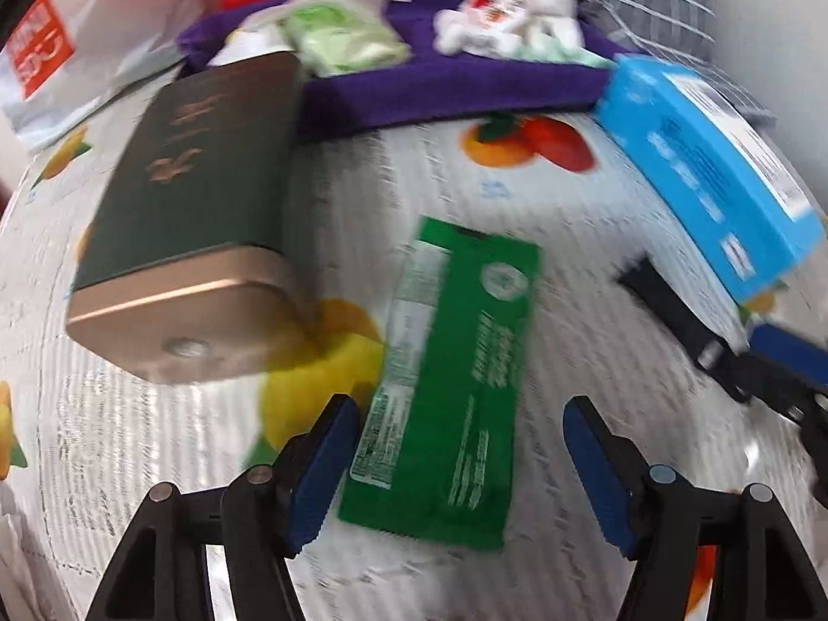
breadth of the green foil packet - 0.050 m
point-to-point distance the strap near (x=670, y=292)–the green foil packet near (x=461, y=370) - 0.115 m
